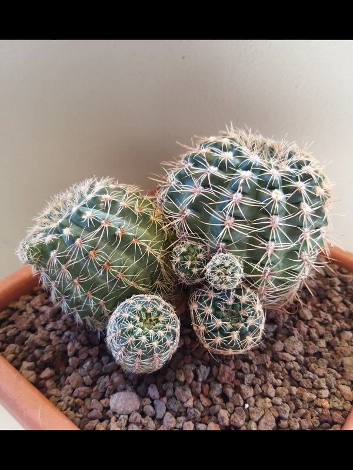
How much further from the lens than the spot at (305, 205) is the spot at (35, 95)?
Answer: by 9.0 centimetres
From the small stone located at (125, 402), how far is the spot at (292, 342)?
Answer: I get 9.3 centimetres.
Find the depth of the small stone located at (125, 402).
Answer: The small stone located at (125, 402) sits about 25.6 centimetres away.
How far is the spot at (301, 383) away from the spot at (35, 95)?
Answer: I get 22.9 centimetres.
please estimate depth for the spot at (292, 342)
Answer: 28.5 centimetres from the camera.
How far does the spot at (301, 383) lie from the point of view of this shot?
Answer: Around 26.8 centimetres.
